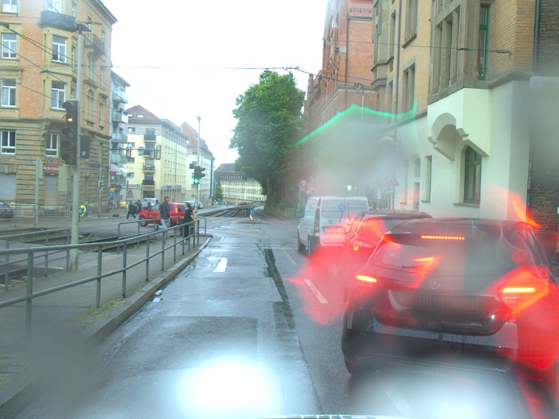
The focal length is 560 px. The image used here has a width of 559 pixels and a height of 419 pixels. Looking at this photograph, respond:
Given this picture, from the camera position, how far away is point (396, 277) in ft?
15.2

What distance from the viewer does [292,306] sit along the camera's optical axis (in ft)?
28.1

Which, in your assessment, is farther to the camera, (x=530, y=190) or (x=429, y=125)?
(x=429, y=125)

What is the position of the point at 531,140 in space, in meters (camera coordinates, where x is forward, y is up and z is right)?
(14.86, 1.77, 6.74)

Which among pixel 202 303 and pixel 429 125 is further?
pixel 429 125

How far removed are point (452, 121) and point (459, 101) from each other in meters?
0.87

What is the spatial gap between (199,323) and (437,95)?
1371cm

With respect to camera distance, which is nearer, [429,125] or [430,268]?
[430,268]

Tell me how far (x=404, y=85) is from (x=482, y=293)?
23656mm

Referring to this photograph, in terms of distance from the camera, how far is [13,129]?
152ft

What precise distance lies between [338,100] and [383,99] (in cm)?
2282

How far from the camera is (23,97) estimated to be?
1821 inches

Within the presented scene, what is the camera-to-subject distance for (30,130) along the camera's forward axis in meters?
46.3

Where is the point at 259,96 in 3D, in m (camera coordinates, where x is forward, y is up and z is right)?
(77.17, 14.69, -2.78)

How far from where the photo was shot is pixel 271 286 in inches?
432

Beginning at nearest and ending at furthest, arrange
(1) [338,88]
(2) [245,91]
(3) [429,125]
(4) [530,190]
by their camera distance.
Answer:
(4) [530,190] < (3) [429,125] < (1) [338,88] < (2) [245,91]

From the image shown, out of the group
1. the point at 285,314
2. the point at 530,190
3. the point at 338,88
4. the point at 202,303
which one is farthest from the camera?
the point at 338,88

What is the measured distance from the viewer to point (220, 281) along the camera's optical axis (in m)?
11.6

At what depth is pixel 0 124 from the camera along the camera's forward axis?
46.2 meters

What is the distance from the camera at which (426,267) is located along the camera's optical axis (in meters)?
4.44

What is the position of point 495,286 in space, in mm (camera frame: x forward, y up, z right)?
(4201, -555, 1630)

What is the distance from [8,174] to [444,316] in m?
48.2

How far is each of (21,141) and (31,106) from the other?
2.86m
